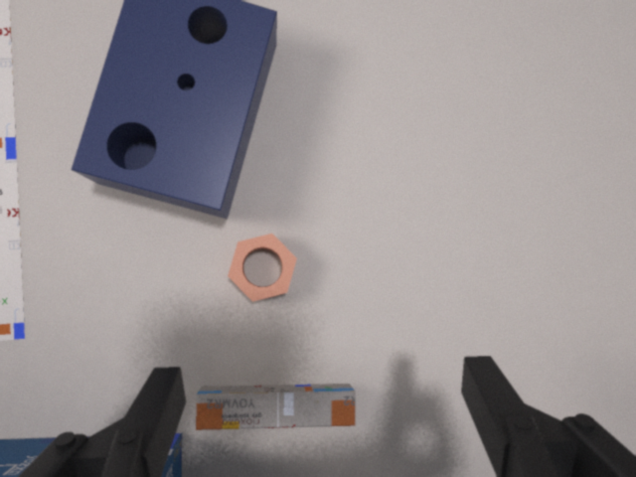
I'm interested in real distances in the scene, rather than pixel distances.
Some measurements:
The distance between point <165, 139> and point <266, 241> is 6 cm.
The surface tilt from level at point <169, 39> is 0°.
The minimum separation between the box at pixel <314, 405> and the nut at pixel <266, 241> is 4 cm.
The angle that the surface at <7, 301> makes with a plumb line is 90°.
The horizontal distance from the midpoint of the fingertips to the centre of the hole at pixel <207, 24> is 14 cm.
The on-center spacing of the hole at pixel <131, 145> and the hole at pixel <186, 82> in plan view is 3 cm.
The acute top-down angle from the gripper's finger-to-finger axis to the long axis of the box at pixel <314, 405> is 2°.
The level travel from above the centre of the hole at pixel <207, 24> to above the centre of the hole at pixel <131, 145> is 6 cm.
